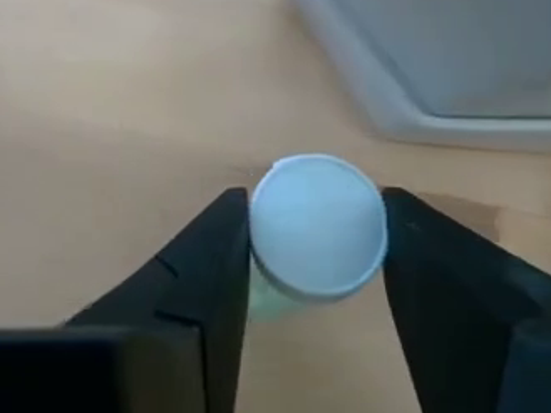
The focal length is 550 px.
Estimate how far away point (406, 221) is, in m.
0.091
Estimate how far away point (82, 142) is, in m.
0.166
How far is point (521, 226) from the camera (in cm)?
17.8
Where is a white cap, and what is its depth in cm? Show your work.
Location: (319, 229)
Edges: (318, 154), (318, 300)
Size in the image = 300 - 154 = 146 px
True size ~ 2.7 cm
Depth = focal length * true size / size in the image = 550 * 2.7 / 146 = 10.2 cm
